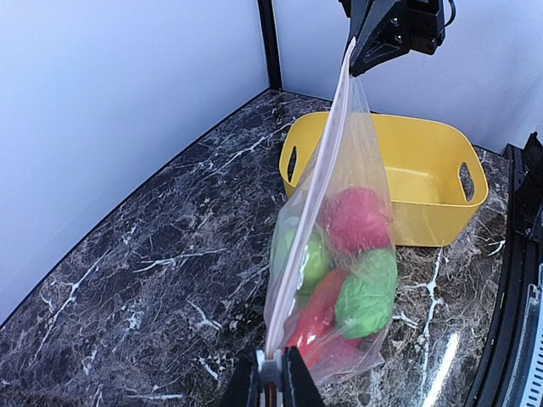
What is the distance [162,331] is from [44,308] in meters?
0.272

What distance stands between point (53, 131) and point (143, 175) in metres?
0.248

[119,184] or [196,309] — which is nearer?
[196,309]

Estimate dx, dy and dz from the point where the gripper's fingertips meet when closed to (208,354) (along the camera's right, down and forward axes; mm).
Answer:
(-78, 147, 261)

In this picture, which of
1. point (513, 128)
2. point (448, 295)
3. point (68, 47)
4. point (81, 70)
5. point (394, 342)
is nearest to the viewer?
point (394, 342)

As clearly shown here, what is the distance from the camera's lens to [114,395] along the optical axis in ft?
1.029

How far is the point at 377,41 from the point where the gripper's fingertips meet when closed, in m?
0.259

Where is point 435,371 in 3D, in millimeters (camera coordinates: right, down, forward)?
(219, 214, 286)

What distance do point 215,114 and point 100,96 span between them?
33.2 centimetres

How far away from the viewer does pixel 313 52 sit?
2.478 feet

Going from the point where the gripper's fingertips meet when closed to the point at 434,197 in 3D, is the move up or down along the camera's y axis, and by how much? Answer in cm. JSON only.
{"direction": "up", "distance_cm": 6.7}

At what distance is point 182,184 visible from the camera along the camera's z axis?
0.595m

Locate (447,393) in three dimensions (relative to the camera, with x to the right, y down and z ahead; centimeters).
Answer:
(23.0, 23.7, 26.1)

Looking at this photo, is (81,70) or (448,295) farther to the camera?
(81,70)

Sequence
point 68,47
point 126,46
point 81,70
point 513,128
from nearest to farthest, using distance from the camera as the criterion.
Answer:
point 68,47 < point 81,70 < point 126,46 < point 513,128

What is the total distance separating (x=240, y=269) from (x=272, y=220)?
0.105 m

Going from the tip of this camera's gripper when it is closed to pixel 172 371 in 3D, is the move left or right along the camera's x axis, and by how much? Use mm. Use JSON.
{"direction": "left", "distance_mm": 127}

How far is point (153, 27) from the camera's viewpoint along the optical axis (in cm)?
50.7

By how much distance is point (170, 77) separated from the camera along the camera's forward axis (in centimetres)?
59.6

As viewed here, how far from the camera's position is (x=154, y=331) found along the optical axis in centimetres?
38.2

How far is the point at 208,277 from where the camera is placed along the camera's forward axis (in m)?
0.436

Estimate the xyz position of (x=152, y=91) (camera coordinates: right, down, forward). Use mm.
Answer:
(-246, -249, 574)

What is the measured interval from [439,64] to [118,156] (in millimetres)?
779

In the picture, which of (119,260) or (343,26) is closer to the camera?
(119,260)

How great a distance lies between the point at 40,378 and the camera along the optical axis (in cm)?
32.5

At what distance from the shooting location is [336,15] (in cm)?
64.1

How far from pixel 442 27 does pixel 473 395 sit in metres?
0.421
